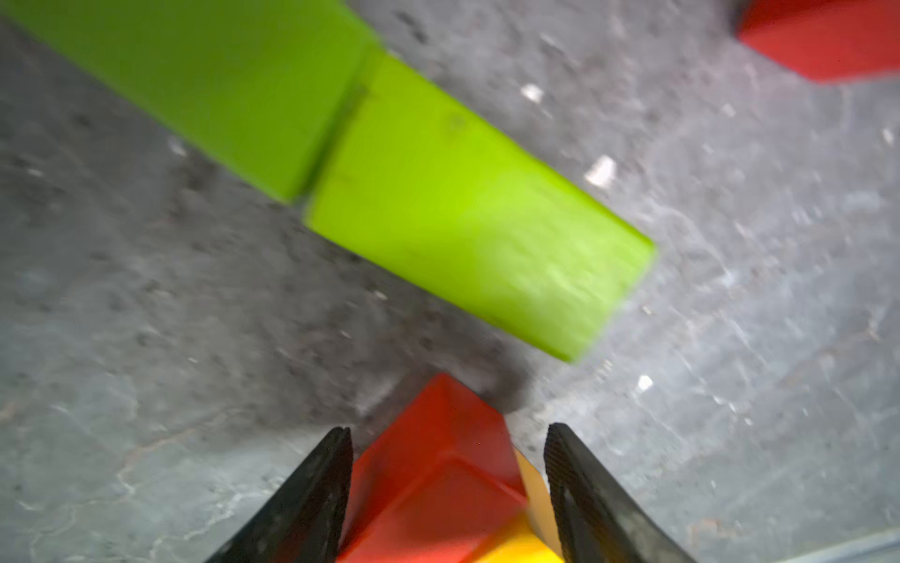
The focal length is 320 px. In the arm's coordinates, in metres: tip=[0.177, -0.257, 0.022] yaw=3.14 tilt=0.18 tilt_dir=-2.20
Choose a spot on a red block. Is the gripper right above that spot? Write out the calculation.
Red block: pixel (436, 485)
Going straight down, the gripper lands at: (449, 449)
Offset right in the image ≈ -0.005 m
Offset up in the image ≈ 0.008 m, after correcting for the viewing angle (in raw pixels, the point is below the landing spot)
Image right, in the arm's axes = (cos(yaw), sin(yaw)) = (cos(3.14), sin(3.14)) = (-1.000, 0.002)
Image up, in the arm's axes = (-sin(yaw), cos(yaw)) = (-0.002, -1.000)
Move = offset right · image right + offset up · image up = -0.005 · (-1.000, 0.002) + 0.008 · (-0.002, -1.000) = (0.005, -0.008) m
Target = tip + move = (0.177, -0.257) + (0.005, -0.008) = (0.182, -0.265) m
Distance to move = √(0.005² + (-0.008)²) = 0.009 m
Lined up (within 0.02 m)? 0.009 < 0.02, so yes
